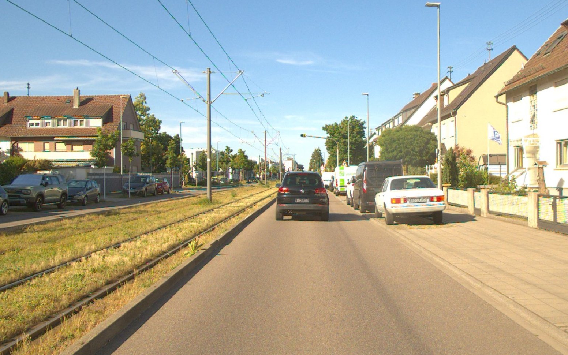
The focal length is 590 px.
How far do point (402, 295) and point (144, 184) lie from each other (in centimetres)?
4286

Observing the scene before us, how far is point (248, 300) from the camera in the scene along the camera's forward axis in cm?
721

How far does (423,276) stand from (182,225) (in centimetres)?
1035

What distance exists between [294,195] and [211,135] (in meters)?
14.2

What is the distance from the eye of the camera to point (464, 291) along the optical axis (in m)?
7.69

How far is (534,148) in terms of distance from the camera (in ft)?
102

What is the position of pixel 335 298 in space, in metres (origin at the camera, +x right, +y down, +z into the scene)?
(0.64, 1.43, 7.29)

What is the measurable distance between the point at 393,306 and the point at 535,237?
25.5 feet

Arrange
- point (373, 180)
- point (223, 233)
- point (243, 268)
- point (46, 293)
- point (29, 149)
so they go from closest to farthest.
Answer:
1. point (46, 293)
2. point (243, 268)
3. point (223, 233)
4. point (373, 180)
5. point (29, 149)

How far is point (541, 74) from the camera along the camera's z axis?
2825 cm

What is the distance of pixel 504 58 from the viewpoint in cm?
4522

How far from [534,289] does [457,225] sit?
9361 mm

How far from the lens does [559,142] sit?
28.0 m

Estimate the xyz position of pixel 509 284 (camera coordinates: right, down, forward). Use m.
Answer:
(3.06, 1.38, 7.90)

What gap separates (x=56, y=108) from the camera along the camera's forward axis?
78.3m

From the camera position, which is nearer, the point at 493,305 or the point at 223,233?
the point at 493,305

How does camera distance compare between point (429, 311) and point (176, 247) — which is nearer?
point (429, 311)

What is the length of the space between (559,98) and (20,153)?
214ft

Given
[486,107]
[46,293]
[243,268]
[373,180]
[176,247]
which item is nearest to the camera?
[46,293]

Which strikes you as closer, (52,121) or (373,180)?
(373,180)

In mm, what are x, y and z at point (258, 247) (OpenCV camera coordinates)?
(-540, 1412, 12532)

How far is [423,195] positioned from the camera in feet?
57.0

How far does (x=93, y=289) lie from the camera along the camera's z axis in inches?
324
